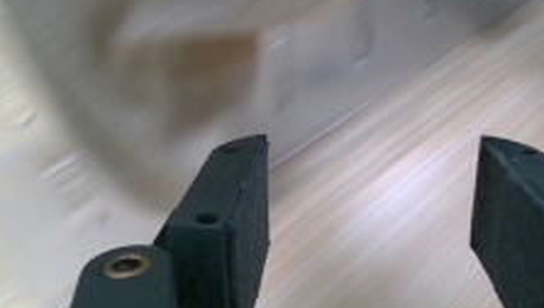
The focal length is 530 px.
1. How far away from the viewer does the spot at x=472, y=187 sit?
~200 millimeters
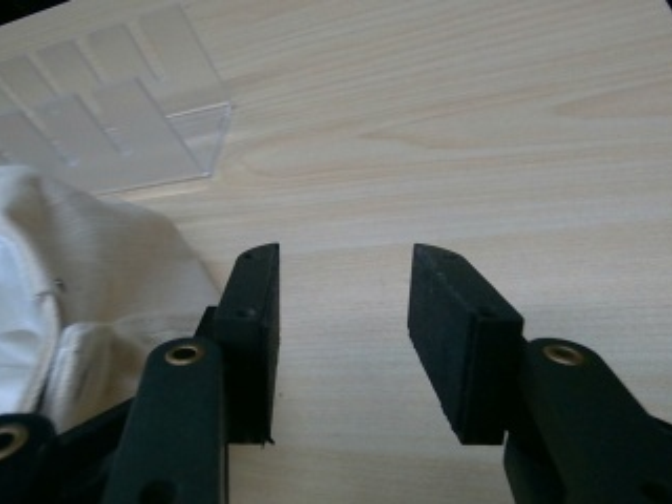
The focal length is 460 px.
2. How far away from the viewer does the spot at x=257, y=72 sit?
~299 millimeters
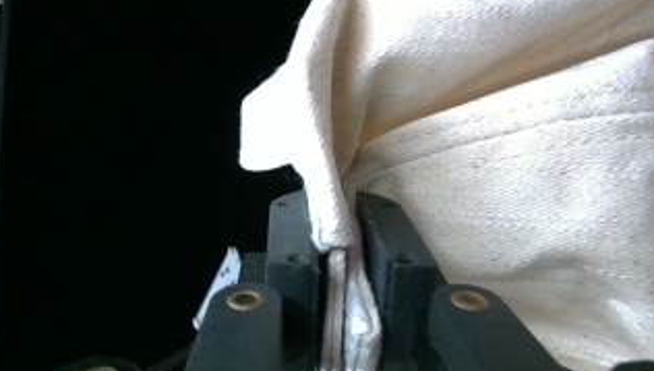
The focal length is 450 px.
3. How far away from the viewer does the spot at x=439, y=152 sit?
~149 millimeters
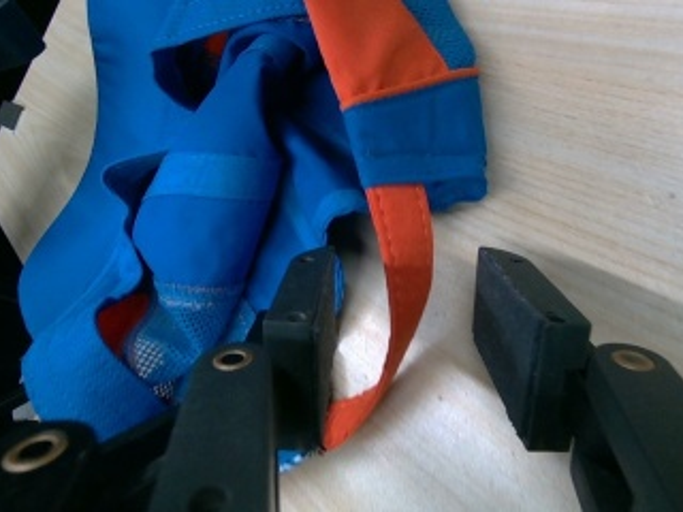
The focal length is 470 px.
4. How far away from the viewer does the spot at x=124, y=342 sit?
~157 millimeters
